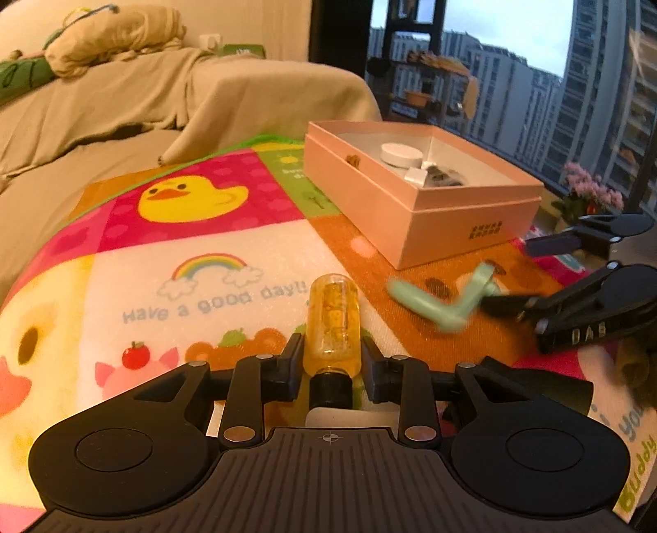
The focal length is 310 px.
What is the true 3D distance from the pink box located at column 435, row 217 to point column 197, row 294, in mm?
=> about 173 mm
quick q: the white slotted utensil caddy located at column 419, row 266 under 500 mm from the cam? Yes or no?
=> not in this picture
Depth of point column 547, row 117 from the viewer, in mm?
=> about 1690 mm
